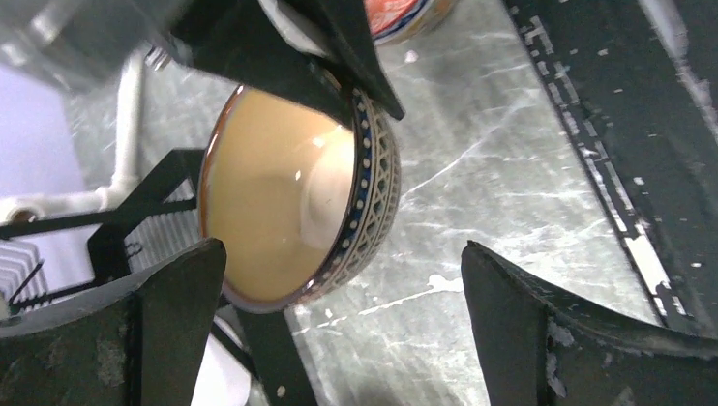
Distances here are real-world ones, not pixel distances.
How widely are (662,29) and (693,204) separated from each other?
9.7 cm

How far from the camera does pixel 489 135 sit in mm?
291

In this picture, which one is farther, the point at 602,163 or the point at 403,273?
the point at 403,273

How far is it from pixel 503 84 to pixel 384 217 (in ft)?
0.557

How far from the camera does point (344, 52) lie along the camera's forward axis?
0.141m

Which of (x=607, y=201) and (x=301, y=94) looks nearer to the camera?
(x=301, y=94)

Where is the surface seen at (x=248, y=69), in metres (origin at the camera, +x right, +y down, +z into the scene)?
(-0.030, -0.036, 0.113)

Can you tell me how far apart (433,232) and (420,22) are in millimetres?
154

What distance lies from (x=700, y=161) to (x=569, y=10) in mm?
114

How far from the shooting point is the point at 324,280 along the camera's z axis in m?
0.154

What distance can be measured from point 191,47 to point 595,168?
0.799ft

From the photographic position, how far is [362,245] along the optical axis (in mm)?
157

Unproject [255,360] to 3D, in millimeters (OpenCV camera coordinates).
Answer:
(-91, 139, 370)

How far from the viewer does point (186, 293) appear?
116 millimetres

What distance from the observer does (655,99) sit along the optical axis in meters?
0.229

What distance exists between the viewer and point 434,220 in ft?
1.063

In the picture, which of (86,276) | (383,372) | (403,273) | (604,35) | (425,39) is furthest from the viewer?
(86,276)

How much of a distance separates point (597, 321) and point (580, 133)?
0.691 feet

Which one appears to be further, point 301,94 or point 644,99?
point 644,99

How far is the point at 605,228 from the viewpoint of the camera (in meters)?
0.255

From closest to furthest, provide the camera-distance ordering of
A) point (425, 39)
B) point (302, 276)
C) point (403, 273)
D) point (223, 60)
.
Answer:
point (223, 60), point (302, 276), point (425, 39), point (403, 273)

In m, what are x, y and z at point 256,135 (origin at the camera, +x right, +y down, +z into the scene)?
(-0.053, -0.035, 0.218)

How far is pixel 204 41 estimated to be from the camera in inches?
3.65
